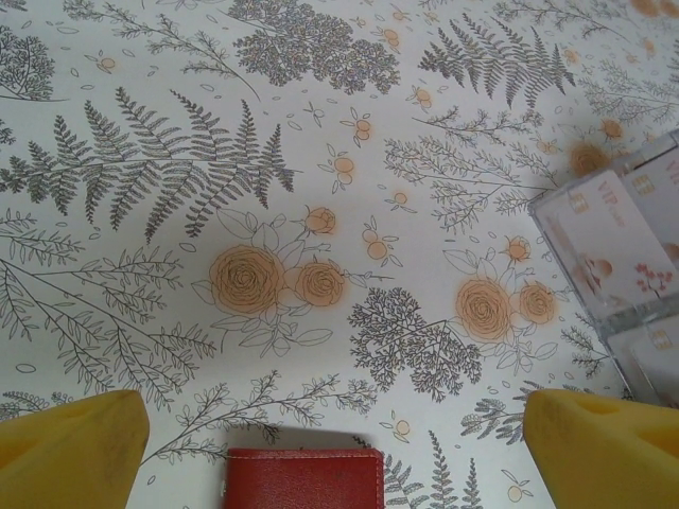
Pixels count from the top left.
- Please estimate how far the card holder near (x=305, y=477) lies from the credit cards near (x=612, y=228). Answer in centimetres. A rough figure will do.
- approximately 24 centimetres
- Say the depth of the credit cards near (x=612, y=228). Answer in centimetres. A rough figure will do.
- approximately 26 centimetres
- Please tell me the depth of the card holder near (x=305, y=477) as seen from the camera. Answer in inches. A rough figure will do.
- approximately 8 inches
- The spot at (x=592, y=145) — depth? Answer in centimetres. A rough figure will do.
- approximately 35 centimetres
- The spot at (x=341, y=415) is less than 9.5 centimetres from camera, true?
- no
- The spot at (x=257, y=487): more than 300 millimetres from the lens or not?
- no
